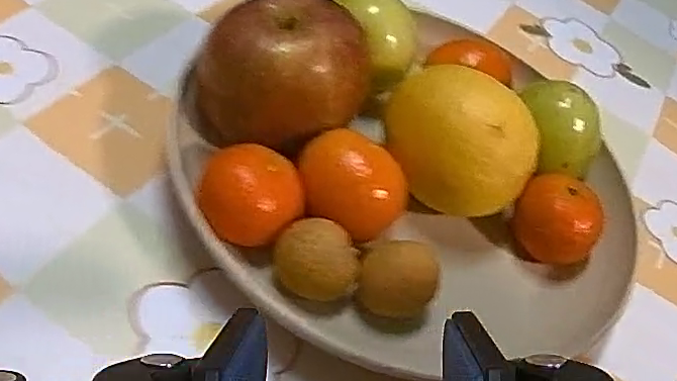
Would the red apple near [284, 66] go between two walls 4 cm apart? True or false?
false
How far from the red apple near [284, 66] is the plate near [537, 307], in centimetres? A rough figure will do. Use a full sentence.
The distance separating the plate near [537, 307] and the red apple near [284, 66] is roughly 13 cm.
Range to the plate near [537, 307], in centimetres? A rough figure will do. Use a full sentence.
By my estimate, the plate near [537, 307] is 29 cm from the camera.
